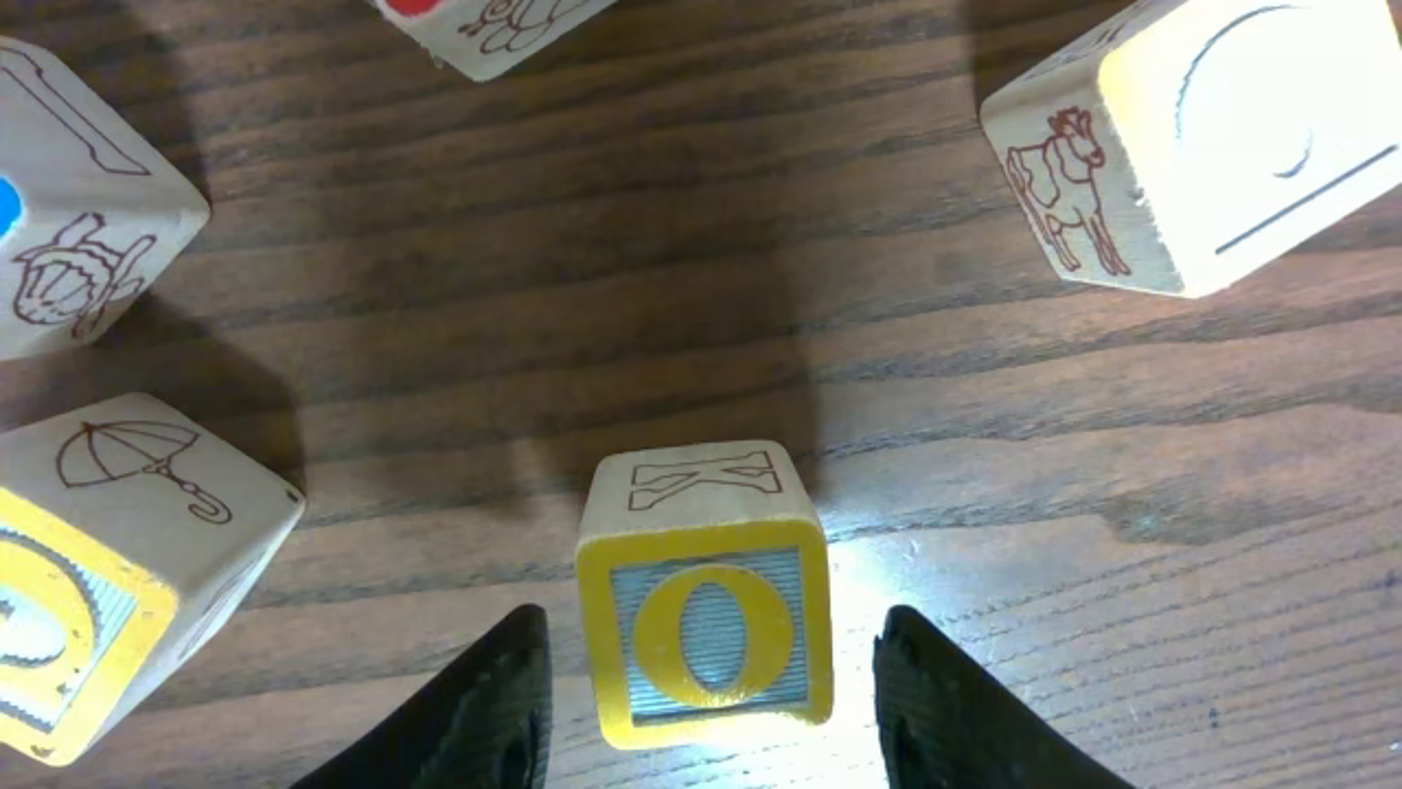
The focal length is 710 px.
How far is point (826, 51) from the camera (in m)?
0.100
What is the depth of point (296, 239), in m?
0.102
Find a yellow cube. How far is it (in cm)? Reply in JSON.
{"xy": [704, 544], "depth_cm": 8.4}
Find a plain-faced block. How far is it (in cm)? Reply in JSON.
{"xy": [1194, 139], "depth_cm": 7.6}
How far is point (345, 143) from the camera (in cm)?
9.9
